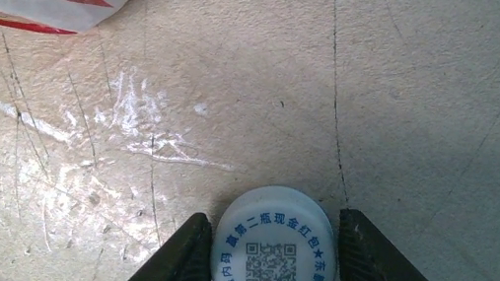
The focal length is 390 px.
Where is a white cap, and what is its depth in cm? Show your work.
Pixel: (273, 252)
Edges: (211, 256), (334, 256)
Apparent span = 334 - 211 = 123 px
Physical span ~ 2.9 cm
Distance = focal length * physical span / apparent span = 390 * 2.9 / 123 = 9.2 cm
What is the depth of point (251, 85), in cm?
9.9
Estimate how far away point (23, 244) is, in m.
0.102
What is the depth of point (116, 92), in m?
0.101
